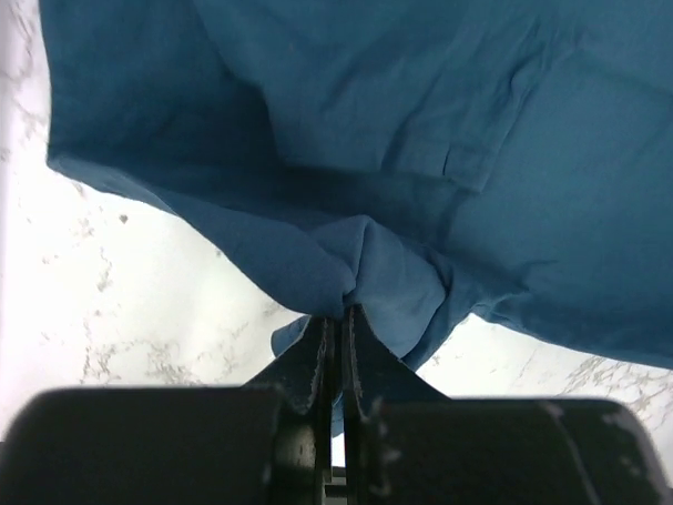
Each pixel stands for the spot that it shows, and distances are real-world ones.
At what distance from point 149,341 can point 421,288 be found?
0.579 ft

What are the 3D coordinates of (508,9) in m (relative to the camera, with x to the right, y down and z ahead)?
(0.086, -0.122, 0.216)

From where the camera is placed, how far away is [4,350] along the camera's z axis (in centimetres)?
26.4

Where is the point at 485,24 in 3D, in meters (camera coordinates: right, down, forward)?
(0.075, -0.115, 0.218)

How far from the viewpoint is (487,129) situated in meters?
0.238

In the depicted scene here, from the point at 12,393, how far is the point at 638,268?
428mm

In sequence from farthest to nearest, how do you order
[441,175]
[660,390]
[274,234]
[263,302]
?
[660,390] > [263,302] > [441,175] > [274,234]

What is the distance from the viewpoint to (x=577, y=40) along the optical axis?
0.225 m

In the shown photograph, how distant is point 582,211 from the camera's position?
0.275m

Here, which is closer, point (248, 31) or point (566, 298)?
point (248, 31)

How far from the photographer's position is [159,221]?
242 mm

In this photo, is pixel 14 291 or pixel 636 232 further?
pixel 636 232

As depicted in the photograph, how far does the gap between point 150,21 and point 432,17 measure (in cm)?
13.2

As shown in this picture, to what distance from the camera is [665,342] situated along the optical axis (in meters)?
0.317

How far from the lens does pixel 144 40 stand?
0.195 meters

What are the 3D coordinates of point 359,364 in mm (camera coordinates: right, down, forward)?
(5, 23, 91)

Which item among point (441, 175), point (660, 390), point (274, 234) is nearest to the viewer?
point (274, 234)

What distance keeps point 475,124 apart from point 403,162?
4.4 centimetres

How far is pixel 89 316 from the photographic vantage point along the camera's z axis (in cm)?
26.3

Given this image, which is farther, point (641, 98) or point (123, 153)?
point (641, 98)

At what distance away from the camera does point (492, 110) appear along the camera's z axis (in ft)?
0.769

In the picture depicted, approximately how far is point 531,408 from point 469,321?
295mm

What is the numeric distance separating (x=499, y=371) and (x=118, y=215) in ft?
0.968
